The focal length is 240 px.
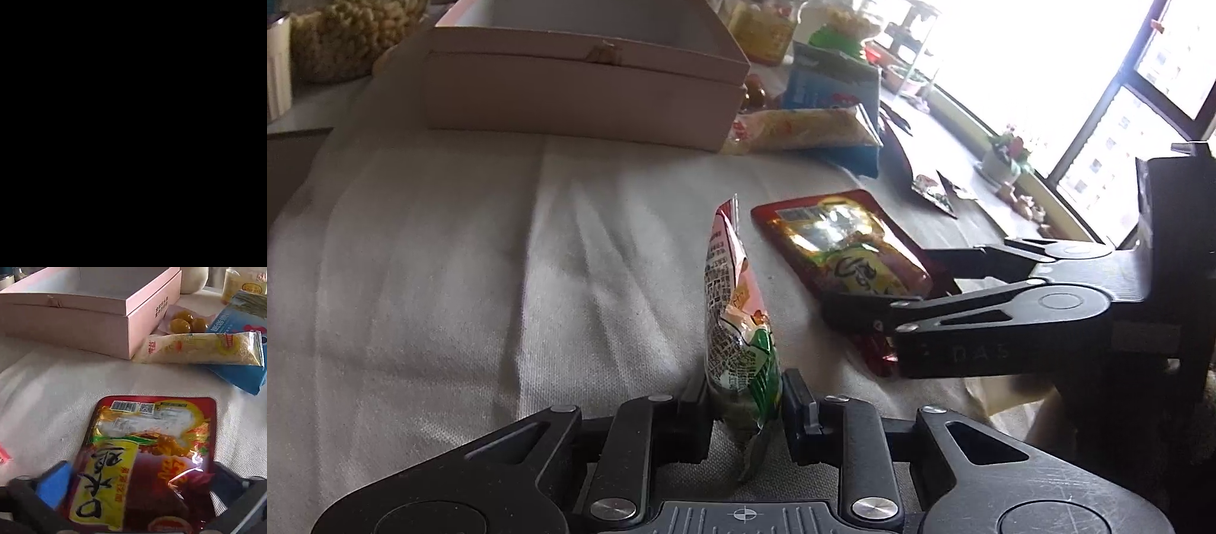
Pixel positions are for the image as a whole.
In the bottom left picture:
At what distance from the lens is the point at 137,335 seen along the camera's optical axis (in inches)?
10.01

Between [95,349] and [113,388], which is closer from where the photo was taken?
[113,388]

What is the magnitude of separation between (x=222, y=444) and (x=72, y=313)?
19.6 cm

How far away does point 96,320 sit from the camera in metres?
0.237

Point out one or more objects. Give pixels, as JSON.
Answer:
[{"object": "red pouch", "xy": [143, 464]}]

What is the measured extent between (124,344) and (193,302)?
0.207 meters

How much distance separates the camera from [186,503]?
11.5 cm

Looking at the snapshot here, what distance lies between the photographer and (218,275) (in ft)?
4.154

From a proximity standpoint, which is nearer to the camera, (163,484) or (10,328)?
(163,484)

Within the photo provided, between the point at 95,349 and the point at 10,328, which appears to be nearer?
the point at 95,349

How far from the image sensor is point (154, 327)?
30.1 centimetres

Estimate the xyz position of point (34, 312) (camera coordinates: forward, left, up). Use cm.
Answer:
(26.7, 12.0, 10.8)

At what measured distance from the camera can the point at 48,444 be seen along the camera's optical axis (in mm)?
175

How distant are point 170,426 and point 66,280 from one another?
14.29 inches

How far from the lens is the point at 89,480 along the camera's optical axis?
0.136m

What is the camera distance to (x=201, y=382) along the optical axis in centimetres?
22.8

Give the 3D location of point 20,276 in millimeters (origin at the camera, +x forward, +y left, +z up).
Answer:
(661, 368, 404)

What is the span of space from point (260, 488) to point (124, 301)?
19.0cm
